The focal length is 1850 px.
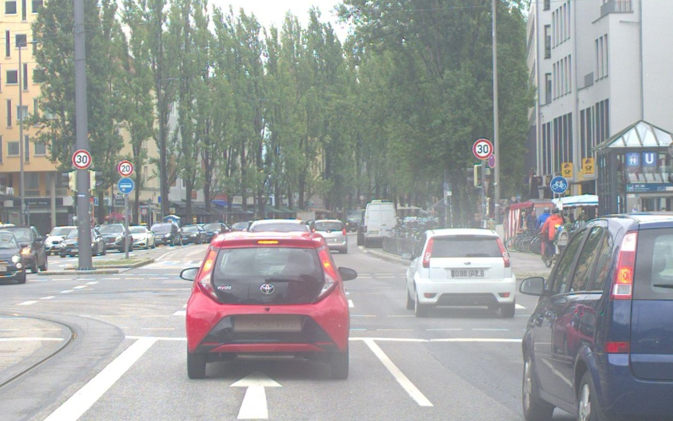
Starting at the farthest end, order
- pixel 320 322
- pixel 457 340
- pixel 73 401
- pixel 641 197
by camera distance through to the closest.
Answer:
pixel 641 197
pixel 457 340
pixel 320 322
pixel 73 401

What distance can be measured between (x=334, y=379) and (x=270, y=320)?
43.5 inches

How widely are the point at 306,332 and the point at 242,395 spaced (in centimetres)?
125

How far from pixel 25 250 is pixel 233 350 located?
1352 inches

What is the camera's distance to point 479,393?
1697cm

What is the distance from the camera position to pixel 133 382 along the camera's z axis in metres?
17.7

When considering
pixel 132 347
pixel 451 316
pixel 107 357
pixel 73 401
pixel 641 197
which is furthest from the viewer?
pixel 641 197

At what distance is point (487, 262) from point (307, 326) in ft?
41.4

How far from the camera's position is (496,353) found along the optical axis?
22160 mm

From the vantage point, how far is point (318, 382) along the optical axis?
707 inches

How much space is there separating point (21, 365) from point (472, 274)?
11593 mm

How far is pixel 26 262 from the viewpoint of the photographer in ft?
166

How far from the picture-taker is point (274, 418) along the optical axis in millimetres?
14460

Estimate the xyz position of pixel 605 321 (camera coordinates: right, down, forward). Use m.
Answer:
(1.69, 0.69, 11.66)

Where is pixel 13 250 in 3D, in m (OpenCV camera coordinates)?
(-8.83, 1.08, 50.45)

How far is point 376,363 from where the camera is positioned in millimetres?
20236

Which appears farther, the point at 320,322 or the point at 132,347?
the point at 132,347

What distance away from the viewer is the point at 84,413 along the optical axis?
14.7 m

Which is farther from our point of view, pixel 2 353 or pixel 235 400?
pixel 2 353

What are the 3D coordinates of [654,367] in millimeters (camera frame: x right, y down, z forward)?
(1869, 916, 10914)

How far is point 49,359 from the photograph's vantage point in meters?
20.7

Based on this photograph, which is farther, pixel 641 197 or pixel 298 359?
pixel 641 197

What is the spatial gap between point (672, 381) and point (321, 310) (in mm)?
6906
